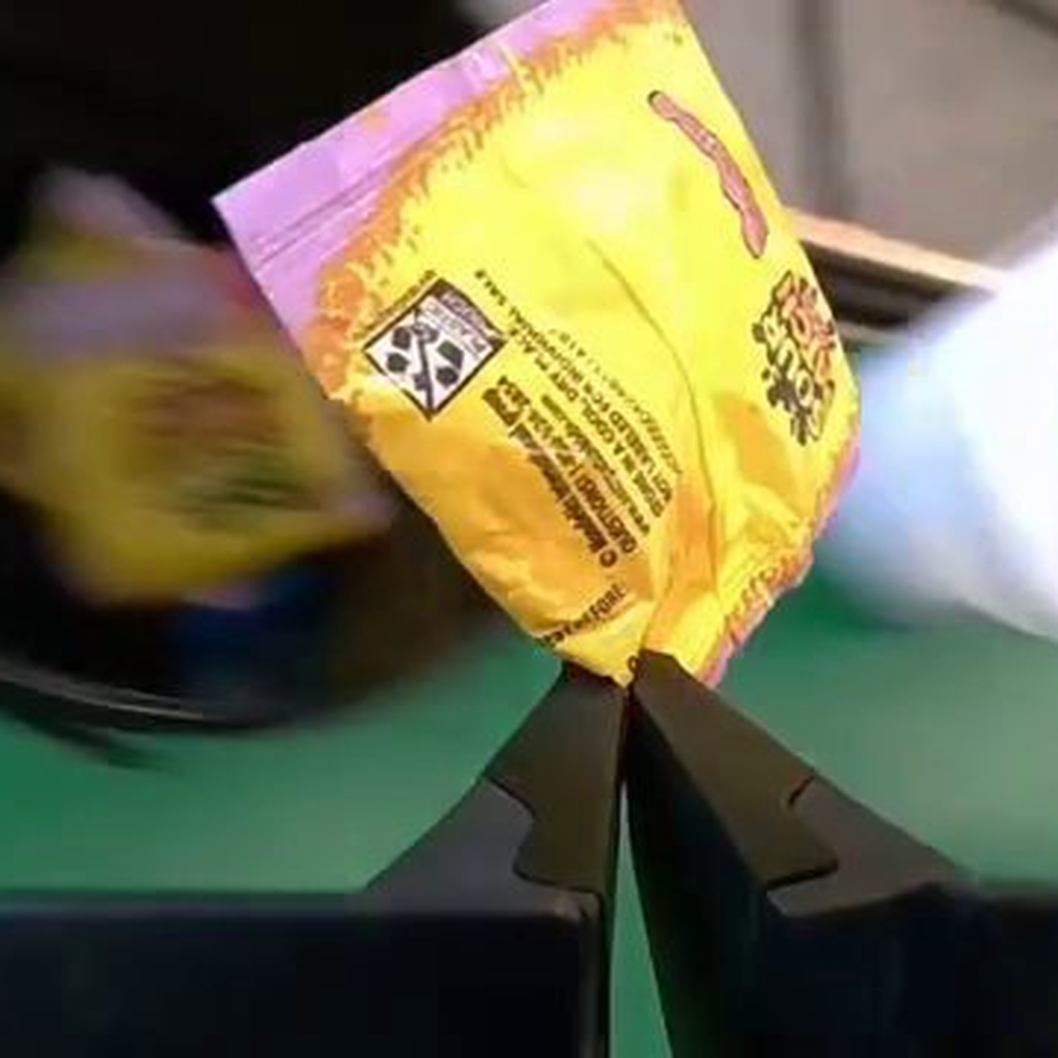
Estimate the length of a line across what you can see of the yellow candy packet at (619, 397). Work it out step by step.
Actual size ≈ 7.5 cm
Edges: (425, 71), (754, 624)
Apparent size = √((754 - 425)² + (624 - 71)²) = 643 px
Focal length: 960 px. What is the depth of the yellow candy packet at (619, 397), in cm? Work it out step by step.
Depth = focal length × actual size / apparent size = 960 × 7.5 / 643 = 11.2 cm
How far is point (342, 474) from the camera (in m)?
0.244
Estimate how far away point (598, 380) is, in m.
0.105
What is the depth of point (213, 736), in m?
0.251
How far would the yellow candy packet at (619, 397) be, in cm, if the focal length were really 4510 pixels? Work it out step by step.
Depth = focal length × actual size / apparent size = 4510 × 7.5 / 643 = 52.6 cm
